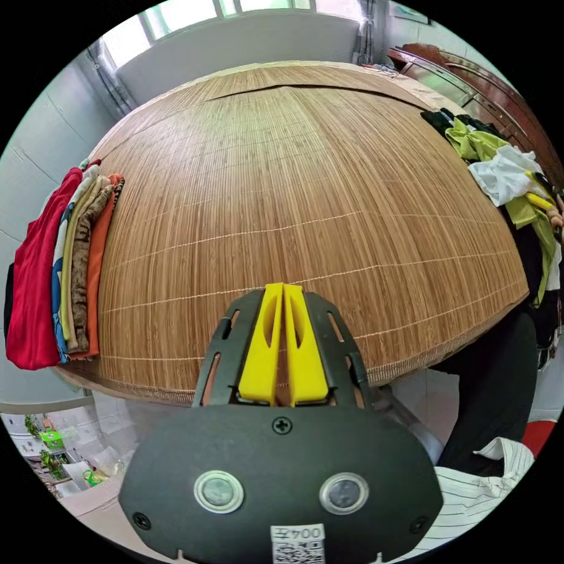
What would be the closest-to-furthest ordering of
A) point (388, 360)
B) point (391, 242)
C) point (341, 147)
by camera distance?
point (388, 360) < point (391, 242) < point (341, 147)

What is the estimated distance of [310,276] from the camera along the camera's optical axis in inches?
8.13

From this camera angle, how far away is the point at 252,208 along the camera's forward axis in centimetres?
24.3

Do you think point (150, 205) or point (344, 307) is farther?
point (150, 205)

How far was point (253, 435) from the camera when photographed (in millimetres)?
41

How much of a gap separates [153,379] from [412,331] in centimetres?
35.5

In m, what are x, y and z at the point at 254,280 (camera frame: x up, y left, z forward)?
(0.002, 0.034, 0.210)

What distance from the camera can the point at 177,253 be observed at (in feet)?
0.76

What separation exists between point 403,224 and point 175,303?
0.35 meters

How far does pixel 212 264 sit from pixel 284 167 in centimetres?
20.2

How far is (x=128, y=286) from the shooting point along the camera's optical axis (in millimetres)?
224

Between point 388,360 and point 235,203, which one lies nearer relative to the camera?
point 388,360

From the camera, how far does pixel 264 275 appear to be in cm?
21.2

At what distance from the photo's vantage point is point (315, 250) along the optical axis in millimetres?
215

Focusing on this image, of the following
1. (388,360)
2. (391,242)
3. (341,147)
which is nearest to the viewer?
(388,360)

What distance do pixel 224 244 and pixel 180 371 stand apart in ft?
0.59

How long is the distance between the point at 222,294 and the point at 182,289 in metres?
0.06

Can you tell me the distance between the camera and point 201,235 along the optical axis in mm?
236

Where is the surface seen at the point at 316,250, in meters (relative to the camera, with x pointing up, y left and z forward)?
(0.040, -0.044, 0.215)

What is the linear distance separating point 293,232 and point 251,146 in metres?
0.24

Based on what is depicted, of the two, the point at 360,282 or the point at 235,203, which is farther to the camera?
the point at 235,203

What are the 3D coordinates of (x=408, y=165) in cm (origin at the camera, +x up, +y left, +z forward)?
(24.8, -26.5, 26.0)

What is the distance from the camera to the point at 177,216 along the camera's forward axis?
9.89 inches
